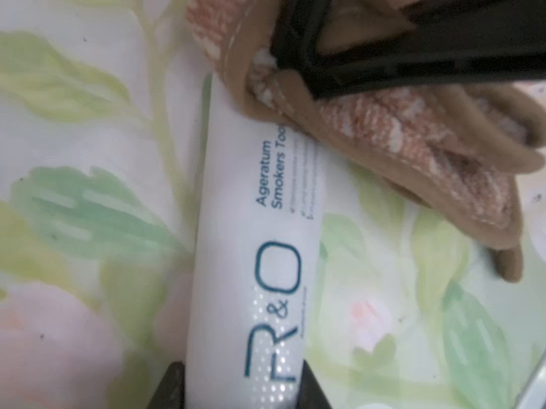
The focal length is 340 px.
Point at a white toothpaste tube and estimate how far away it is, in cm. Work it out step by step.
Position in the image: (258, 232)
Endpoints: (193, 291), (307, 303)
Apparent size = sqrt((307 - 193)**2 + (303 - 291)**2) = 115 px
Real size ~ 3.0 cm
Distance from the camera = focal length * real size / apparent size = 340 * 3.0 / 115 = 8.9 cm
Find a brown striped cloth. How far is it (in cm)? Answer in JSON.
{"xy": [448, 141], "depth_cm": 9.4}
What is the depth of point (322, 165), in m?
0.104
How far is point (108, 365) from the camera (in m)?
0.087
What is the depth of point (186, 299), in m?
0.094
